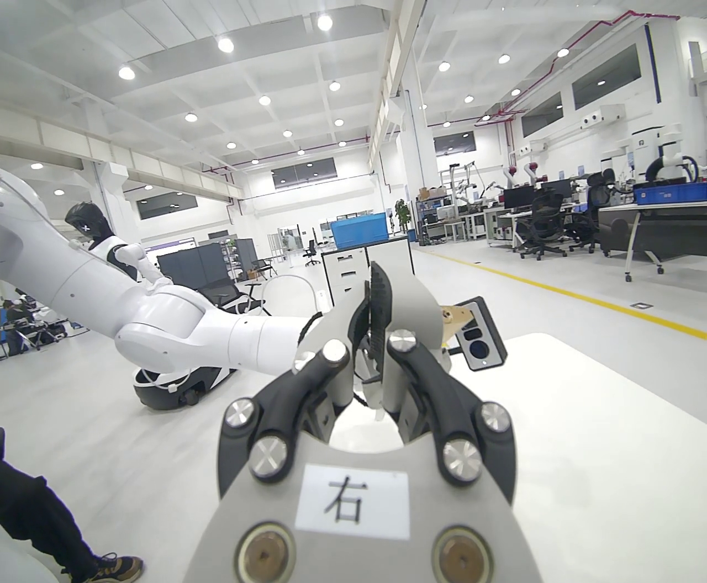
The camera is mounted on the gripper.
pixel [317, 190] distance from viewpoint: 7.06 m
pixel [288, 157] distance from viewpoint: 7.10 m
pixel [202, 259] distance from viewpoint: 3.63 m
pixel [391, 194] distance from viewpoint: 7.37 m
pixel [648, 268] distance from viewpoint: 2.72 m
